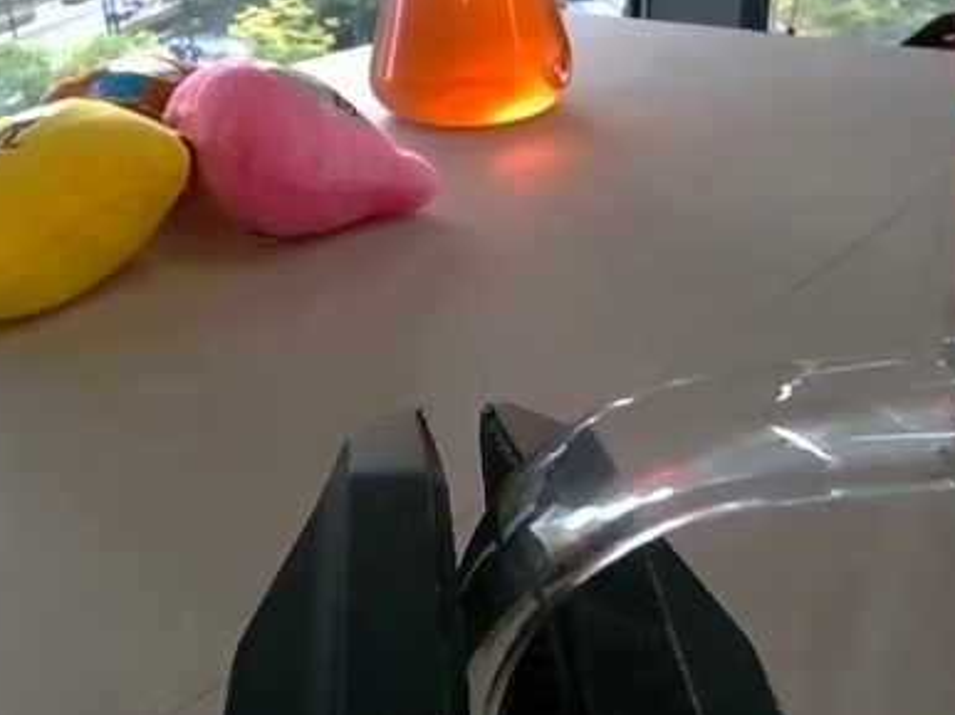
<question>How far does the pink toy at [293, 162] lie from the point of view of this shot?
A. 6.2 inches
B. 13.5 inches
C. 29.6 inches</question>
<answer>B.</answer>
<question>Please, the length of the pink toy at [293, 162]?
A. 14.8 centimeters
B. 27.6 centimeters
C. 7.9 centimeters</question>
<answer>C.</answer>
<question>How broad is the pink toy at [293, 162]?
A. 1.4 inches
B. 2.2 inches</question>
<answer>B.</answer>
